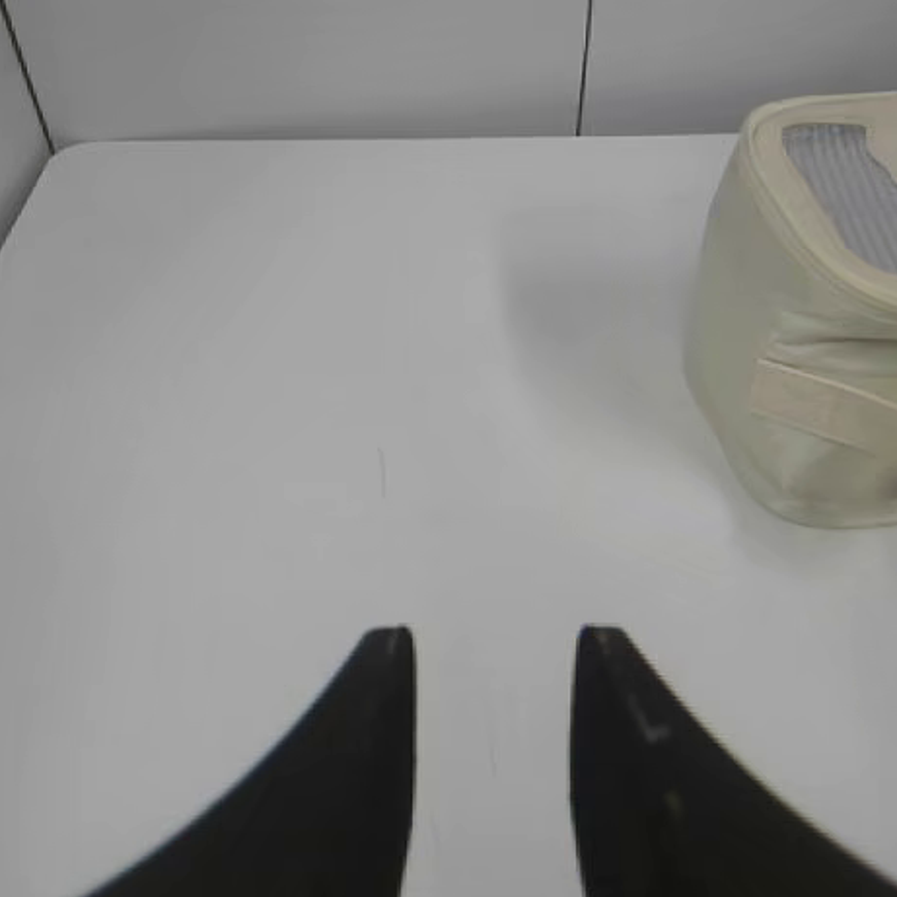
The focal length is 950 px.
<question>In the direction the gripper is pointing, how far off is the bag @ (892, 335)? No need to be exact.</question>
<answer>0.26 metres along the approach axis.</answer>
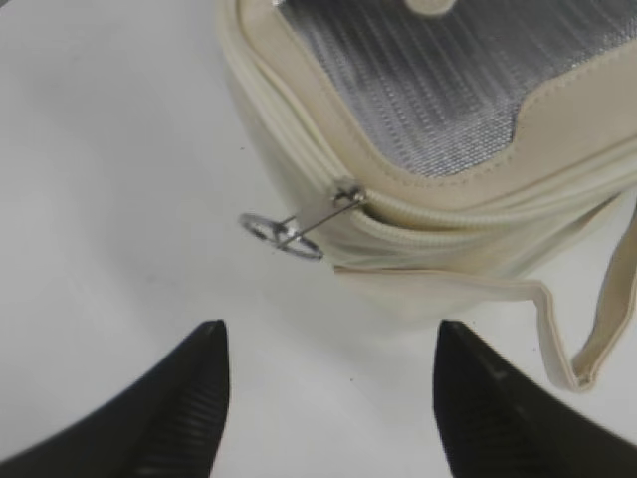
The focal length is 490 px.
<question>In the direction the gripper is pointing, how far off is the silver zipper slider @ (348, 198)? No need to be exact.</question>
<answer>0.04 metres along the approach axis.</answer>
